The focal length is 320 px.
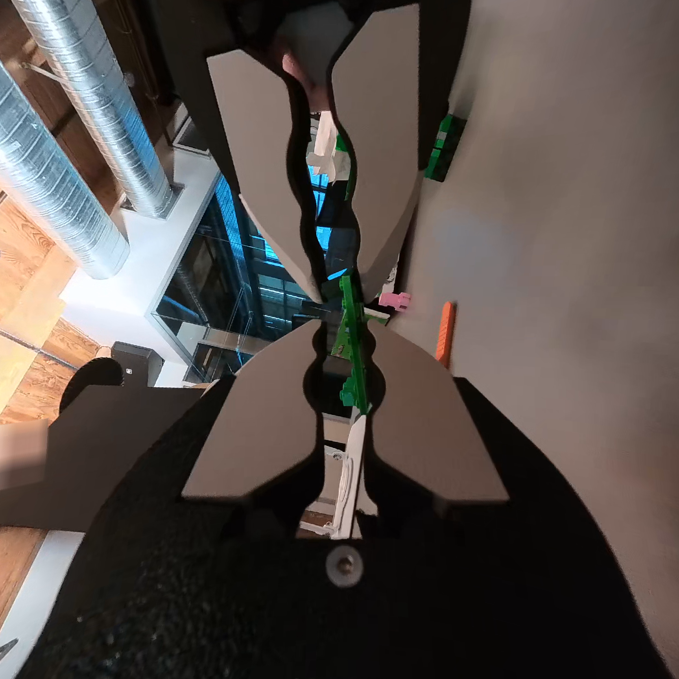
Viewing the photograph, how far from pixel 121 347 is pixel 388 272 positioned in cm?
421.5

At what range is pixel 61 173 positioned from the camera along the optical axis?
217.9cm

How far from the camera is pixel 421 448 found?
0.238 feet

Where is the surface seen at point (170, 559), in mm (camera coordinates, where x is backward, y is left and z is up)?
(-53, 28, -37)

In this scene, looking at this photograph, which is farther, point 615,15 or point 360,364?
point 615,15

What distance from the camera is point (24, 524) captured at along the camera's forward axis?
1.564 ft

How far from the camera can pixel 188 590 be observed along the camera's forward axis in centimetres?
4.6

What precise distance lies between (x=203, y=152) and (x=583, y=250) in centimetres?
433.2

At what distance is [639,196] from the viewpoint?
0.391 feet

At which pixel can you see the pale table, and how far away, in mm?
(577, 336), 132 mm

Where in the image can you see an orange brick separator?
(445, 332)

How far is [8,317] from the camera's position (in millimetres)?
2663

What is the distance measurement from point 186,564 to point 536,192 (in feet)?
0.764

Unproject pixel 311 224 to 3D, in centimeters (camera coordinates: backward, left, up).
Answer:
(-13.3, 1.1, 4.8)

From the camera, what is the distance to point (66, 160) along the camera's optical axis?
2210 millimetres

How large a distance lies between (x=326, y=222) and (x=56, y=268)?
2779mm

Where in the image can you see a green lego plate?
(357, 353)

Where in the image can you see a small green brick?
[347, 393]

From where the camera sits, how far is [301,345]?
0.357 feet

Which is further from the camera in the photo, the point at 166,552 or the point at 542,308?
the point at 542,308

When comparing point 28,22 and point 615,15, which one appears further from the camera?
point 28,22
